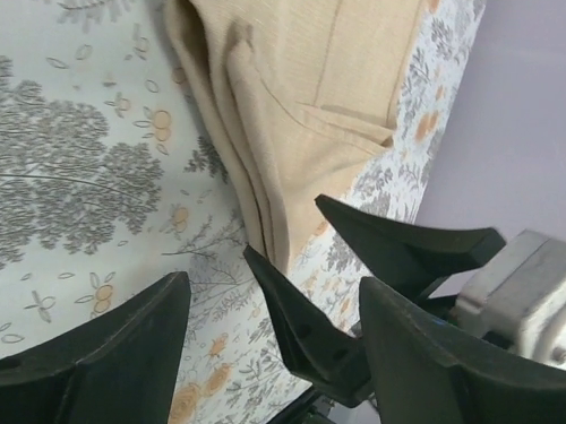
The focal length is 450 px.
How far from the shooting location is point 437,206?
0.725 m

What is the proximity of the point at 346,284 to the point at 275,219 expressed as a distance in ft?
0.903

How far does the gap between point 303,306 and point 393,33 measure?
29.8 centimetres

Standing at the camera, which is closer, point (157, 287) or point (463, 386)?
point (463, 386)

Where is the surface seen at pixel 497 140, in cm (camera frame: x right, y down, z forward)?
(32.2, -10.7, 67.2)

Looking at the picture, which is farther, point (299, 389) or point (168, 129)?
point (299, 389)

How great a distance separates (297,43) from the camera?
0.298 m

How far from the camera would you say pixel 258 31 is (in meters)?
0.251

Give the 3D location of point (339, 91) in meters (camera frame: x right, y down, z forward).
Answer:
(0.046, -0.098, 0.367)

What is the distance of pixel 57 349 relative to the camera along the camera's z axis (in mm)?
81

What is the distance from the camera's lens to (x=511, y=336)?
14.5cm

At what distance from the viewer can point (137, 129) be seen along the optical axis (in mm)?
217

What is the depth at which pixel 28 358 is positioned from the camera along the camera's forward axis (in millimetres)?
75

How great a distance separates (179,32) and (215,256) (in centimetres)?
14.9

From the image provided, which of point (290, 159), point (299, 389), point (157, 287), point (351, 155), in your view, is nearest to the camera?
point (157, 287)

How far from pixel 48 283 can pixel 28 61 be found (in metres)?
0.098

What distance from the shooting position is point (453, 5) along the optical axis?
0.521m

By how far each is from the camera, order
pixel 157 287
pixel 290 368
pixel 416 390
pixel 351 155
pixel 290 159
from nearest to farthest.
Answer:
1. pixel 416 390
2. pixel 157 287
3. pixel 290 368
4. pixel 290 159
5. pixel 351 155

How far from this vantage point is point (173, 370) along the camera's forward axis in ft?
0.420

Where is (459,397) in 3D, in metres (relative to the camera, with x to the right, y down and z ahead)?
(0.027, 0.029, 0.067)

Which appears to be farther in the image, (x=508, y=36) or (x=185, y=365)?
(x=508, y=36)

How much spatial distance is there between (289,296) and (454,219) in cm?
55.2

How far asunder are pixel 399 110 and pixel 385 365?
42.1 cm
